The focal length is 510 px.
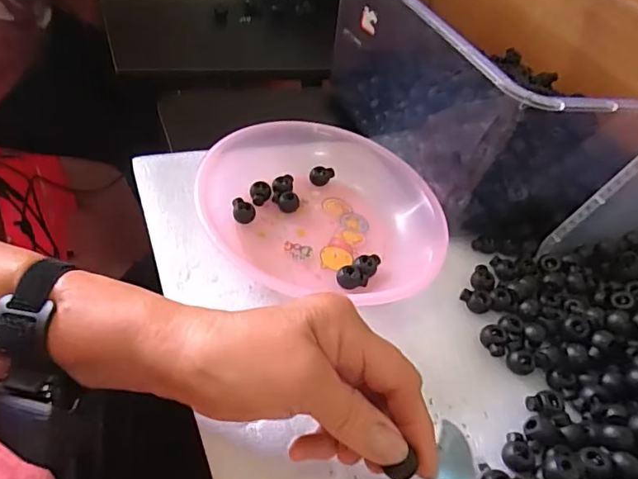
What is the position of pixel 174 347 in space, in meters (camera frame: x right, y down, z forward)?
(-0.070, 0.052, 0.243)

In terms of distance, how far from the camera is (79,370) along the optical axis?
0.267 metres

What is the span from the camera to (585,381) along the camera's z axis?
0.372 metres

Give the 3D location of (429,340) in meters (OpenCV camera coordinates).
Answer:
(0.078, 0.073, 0.388)

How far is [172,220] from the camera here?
1.298 ft

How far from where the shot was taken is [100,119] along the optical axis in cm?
88.9

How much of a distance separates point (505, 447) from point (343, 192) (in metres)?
0.225

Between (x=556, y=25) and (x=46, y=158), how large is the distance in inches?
31.90

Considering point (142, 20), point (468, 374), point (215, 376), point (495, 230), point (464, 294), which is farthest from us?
point (142, 20)

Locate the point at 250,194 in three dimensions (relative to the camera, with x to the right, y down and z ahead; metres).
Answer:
(-0.058, -0.037, 0.419)

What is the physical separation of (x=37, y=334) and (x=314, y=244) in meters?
0.213

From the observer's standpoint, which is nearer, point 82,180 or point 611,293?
point 611,293

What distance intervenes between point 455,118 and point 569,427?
26.4 centimetres

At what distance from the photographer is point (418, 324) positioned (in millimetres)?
395

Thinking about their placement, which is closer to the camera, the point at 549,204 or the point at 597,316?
the point at 597,316

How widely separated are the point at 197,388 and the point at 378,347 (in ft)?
0.294

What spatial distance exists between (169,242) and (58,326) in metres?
0.134

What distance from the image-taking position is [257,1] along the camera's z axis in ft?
2.343

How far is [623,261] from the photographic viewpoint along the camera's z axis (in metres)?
0.452

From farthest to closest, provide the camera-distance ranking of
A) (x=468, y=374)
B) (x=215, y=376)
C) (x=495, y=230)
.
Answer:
1. (x=495, y=230)
2. (x=468, y=374)
3. (x=215, y=376)

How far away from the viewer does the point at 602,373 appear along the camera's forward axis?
37.5 centimetres

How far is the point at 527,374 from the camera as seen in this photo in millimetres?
375

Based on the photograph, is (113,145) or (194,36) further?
(113,145)
